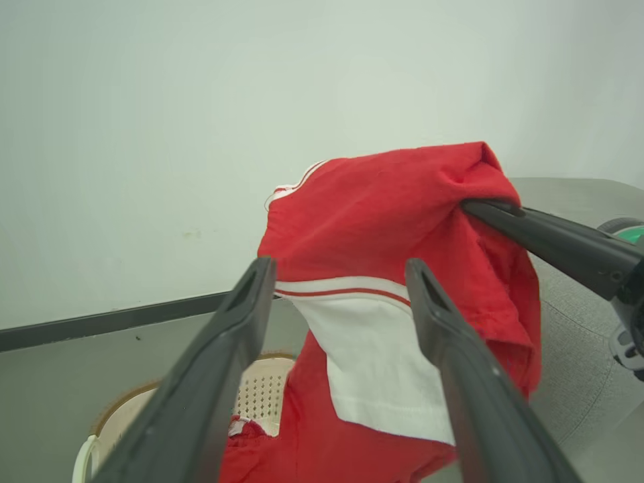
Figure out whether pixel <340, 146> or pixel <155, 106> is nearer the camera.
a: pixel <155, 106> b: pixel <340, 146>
a
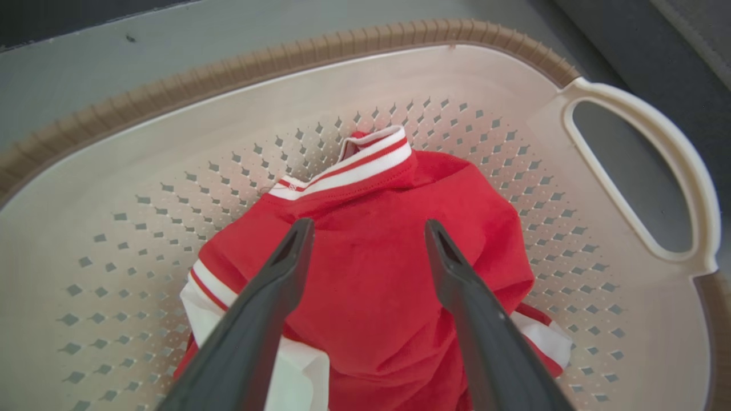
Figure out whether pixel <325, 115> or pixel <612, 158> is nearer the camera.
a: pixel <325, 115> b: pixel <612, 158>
a
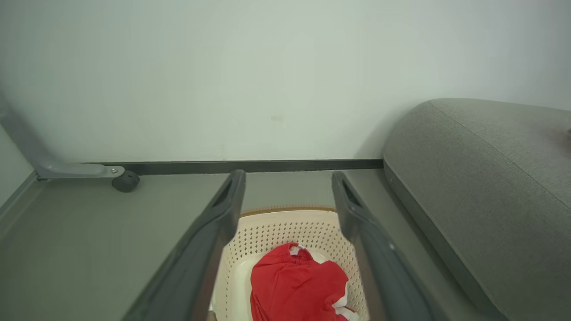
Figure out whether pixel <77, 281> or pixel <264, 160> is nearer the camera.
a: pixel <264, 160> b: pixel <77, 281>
b
